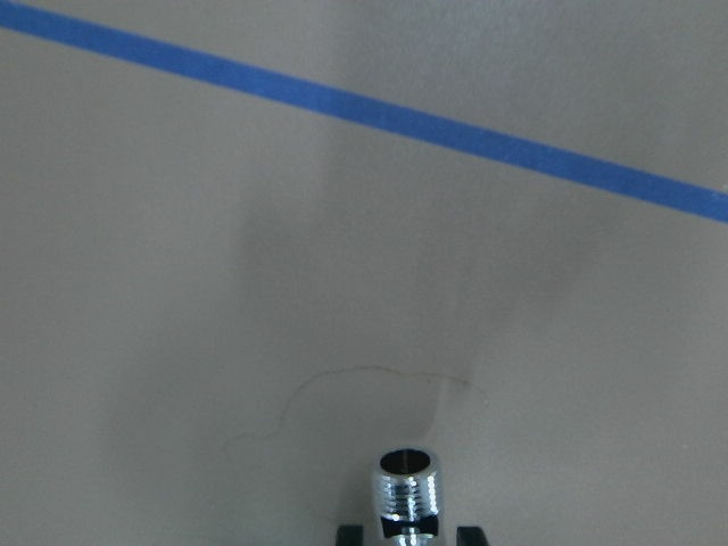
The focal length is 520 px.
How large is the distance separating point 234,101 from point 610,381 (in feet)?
0.591

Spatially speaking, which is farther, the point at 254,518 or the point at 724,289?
the point at 254,518

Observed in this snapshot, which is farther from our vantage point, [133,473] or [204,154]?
[133,473]

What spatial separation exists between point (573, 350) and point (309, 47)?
6.01 inches

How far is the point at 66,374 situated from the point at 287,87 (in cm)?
14.7

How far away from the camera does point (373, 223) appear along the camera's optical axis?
201 millimetres

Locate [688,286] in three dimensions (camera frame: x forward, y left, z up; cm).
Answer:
(19.9, -12.3, -0.6)

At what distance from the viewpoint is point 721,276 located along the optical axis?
0.198 meters

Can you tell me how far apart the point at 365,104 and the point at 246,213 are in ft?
0.201

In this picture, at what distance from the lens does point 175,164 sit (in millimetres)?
201

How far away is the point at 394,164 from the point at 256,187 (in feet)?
0.175

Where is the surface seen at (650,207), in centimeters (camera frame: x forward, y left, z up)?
(19.5, -10.6, 2.4)

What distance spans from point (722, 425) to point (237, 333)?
0.195m

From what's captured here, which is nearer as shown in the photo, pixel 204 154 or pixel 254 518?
pixel 204 154

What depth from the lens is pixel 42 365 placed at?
215mm

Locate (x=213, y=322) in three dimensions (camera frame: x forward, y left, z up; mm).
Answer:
(209, 60, -20)

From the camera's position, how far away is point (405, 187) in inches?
7.81

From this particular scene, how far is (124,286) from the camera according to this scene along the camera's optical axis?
20.9cm

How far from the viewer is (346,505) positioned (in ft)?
0.715

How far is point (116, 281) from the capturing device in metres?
0.209

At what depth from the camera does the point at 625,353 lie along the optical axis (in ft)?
0.668
